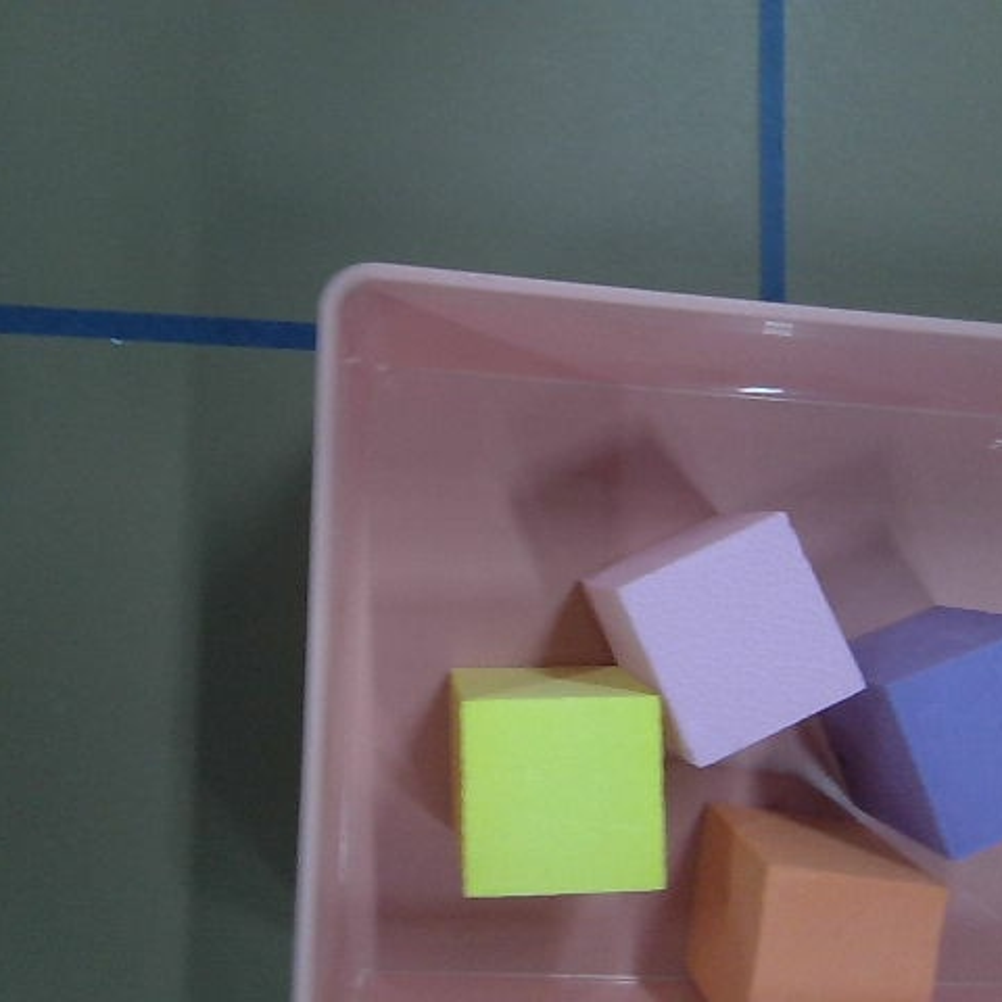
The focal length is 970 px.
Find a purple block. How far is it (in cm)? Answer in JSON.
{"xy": [963, 746], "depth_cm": 31.6}
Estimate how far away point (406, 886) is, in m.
0.364
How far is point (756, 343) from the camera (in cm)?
29.2
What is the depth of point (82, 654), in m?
0.360
